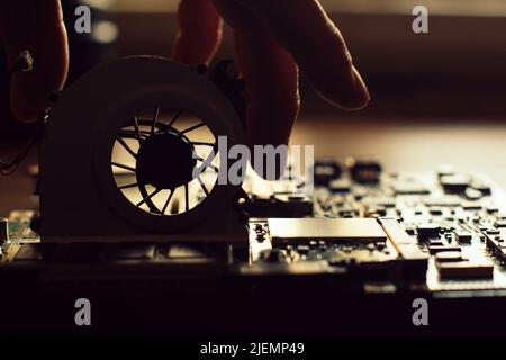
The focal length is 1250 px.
Prompt: How far off is the fan hub from whoever took this picture, in millimetres?
Response: around 342 mm

Prompt: Find the distance between the electronic component located at (326,230) and the camera. In millimetres, please.
Response: around 352 mm

Prompt: Does the point at (327,191) fall at a range of less than 200 mm from the camera?
Response: no

Prompt: What's the z-distance of the point at (277,126) from the camera, in millimetres?
Response: around 356 mm

Prompt: Is the point at (0,289) less than 140 mm away from where the picture was taken?
Response: no

Prompt: How far away does the point at (15,300) sit from the point where this was shot, in millimetres?
Response: around 321 mm

Prompt: Give an estimate of the distance between the fan hub located at (165,161) and the electronic component located at (326,230). In millimetres, please.
Response: around 50 mm

